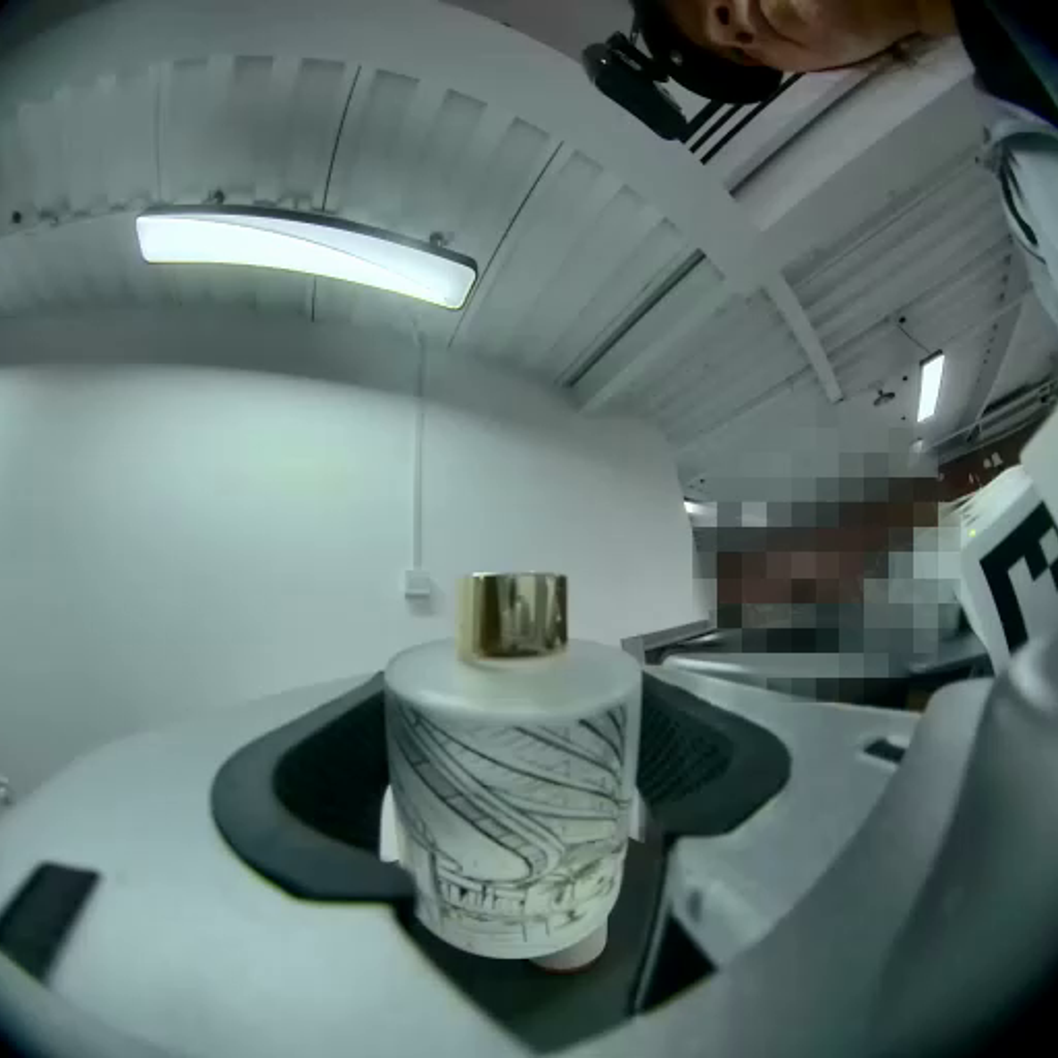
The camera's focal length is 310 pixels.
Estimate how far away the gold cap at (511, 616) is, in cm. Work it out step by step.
Actual span ~ 2.1 cm
Opposite edges: (511, 573), (511, 662)
Span in pixels = 662 - 573 = 89 px
Distance from the camera = focal length * actual span / span in pixels = 310 * 2.1 / 89 = 7.3 cm
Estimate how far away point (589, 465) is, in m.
1.733
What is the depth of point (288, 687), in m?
0.761
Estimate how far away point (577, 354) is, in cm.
162.4
